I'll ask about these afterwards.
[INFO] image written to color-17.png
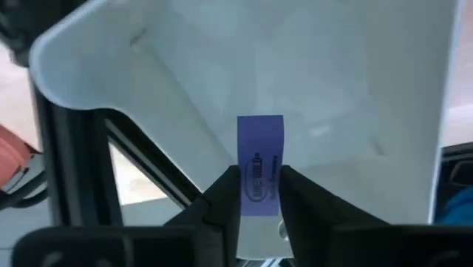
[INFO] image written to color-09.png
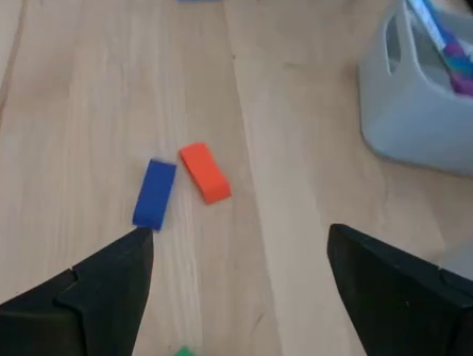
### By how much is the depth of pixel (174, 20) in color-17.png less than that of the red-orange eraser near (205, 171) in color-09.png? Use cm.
9.4

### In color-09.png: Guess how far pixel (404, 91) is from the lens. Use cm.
24.5

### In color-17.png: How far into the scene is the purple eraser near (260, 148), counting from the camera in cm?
9.8

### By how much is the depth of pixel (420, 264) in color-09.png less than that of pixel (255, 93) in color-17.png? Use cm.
10.7

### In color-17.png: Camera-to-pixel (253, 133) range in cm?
9.6

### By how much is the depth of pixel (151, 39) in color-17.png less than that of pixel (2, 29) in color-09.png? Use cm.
11.6

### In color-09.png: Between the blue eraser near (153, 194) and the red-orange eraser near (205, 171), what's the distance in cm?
4.1

